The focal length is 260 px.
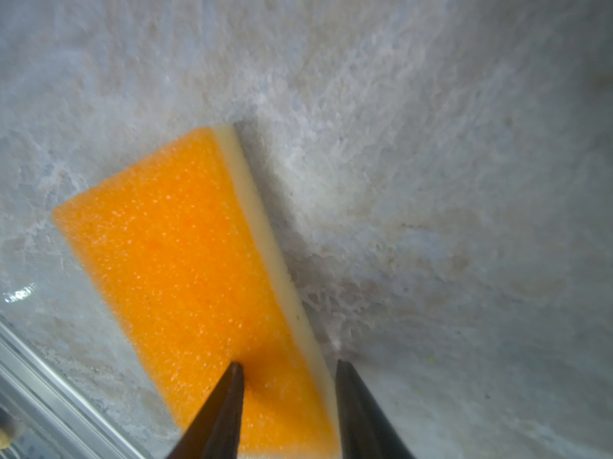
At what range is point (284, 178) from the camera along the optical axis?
3.41 inches

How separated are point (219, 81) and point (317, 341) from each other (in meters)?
0.095

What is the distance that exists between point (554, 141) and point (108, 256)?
0.451 ft

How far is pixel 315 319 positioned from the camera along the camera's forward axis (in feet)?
0.332

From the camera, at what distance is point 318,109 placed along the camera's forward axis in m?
0.078

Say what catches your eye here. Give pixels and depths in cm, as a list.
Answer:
- orange sponge [188,258]: 8.1 cm

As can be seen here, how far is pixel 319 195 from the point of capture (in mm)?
86

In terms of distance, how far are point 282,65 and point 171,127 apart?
45 millimetres

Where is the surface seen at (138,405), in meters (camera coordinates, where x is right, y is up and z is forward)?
(-0.101, -0.100, 0.149)

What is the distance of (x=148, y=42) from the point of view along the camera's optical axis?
0.269 feet

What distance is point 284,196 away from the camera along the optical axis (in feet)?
0.290

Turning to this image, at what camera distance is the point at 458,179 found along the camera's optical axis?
76mm

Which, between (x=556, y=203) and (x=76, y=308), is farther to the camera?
(x=76, y=308)

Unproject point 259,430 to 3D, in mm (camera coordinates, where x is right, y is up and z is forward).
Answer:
(-18, -71, 96)

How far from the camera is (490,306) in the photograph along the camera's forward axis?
0.280 feet

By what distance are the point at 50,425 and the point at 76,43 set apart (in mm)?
256

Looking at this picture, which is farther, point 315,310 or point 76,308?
point 76,308

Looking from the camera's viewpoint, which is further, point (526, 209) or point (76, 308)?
point (76, 308)
